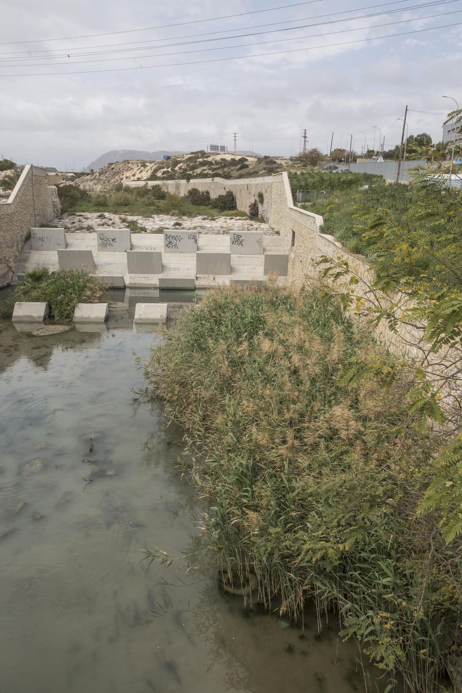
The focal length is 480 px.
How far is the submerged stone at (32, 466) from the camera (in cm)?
718.8
